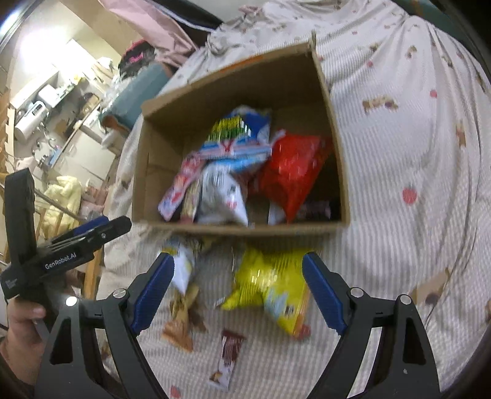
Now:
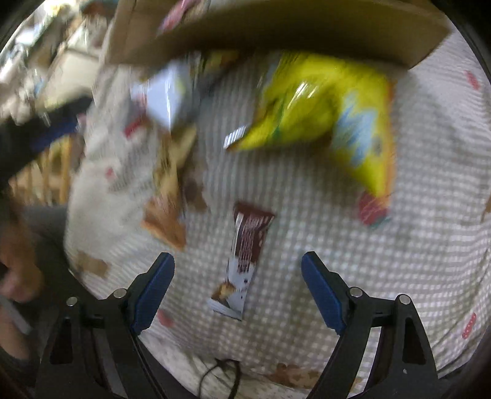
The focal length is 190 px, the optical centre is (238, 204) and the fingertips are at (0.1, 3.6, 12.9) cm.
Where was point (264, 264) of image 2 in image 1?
[239, 361]
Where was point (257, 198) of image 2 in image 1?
[234, 328]
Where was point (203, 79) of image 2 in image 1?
[201, 252]
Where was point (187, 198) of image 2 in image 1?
[194, 323]
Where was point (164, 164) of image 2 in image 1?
[180, 305]
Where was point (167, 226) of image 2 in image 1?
[180, 338]
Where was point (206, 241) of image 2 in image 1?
[206, 349]
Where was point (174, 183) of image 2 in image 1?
[186, 316]
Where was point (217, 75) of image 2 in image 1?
[210, 247]
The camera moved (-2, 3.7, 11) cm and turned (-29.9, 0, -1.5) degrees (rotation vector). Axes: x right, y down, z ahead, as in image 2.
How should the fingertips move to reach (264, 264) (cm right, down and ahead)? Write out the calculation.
Match in image 1: (239, 361)
Lens distortion: too large to triangulate
Depth ≈ 12.7 cm
Right of the camera ≈ 1.9 cm
Down from the camera ≈ 4.2 cm
From the fingertips = (right, down, depth) - fingertips = (1.9, 4.2, 12.7) - (0.1, 3.6, 12.9) = (1.8, 0.6, -0.2) cm
Would closing now pinch that exact spot? yes
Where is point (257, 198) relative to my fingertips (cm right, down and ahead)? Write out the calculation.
Match in image 1: (234, 328)
Lens distortion: too large to triangulate
Depth ≈ 13.3 cm
Right of the camera = (x - centre x) * depth / focal length = (257 - 238) * 13.3 / 190 = 1.3 cm
Down from the camera = (y - centre y) * depth / focal length = (198 - 204) * 13.3 / 190 = -0.4 cm
From the fingertips = (right, down, depth) - fingertips = (1.3, -0.4, 13.3) - (0.1, 3.6, 12.9) = (1.2, -4.0, 0.4) cm
Would closing now pinch that exact spot? no
